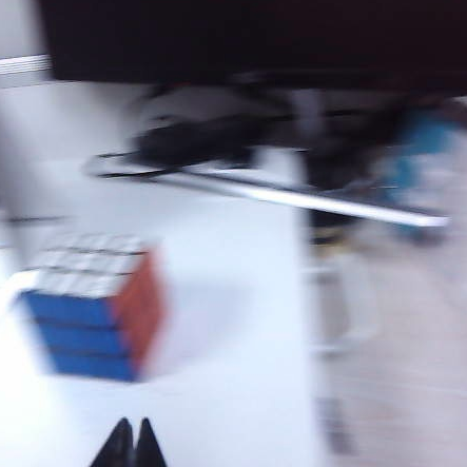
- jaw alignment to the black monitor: 6in right, 1in up
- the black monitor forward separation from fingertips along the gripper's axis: 12in
